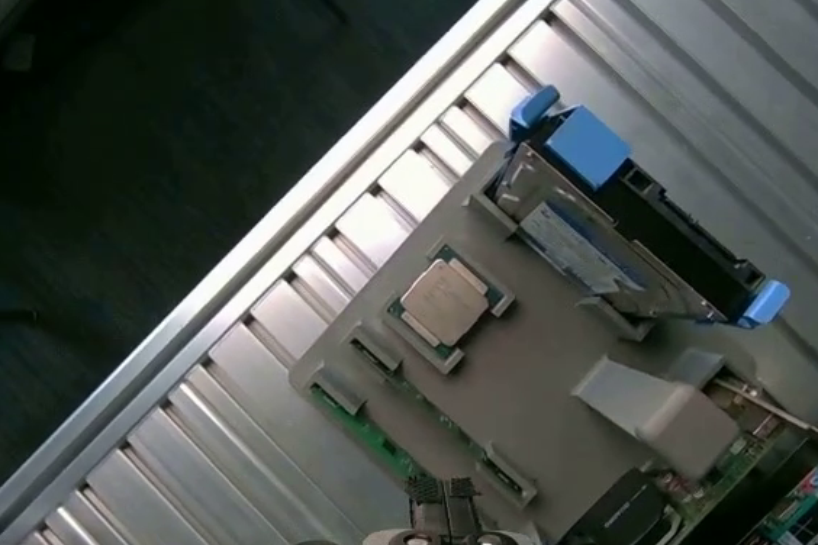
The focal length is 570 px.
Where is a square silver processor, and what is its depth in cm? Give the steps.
Position in the image: (447, 299)
Edge pixels: (418, 332), (470, 273)
Span in pixels = √((470 - 418)² + (332 - 273)²) = 79 px
True span ≈ 4.8 cm
Depth = focal length × true span / span in pixels = 570 × 4.8 / 79 = 34.6 cm
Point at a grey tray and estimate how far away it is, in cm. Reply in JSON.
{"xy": [531, 379], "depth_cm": 35.7}
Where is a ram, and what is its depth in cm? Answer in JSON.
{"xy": [389, 438], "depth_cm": 35.7}
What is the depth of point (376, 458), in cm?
36.5
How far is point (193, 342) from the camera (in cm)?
37.8
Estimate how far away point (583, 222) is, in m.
0.236
